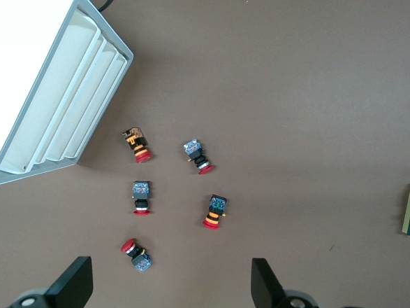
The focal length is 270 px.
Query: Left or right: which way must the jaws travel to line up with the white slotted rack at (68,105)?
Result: left
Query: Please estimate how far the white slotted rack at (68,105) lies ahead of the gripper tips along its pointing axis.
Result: 31.1 centimeters
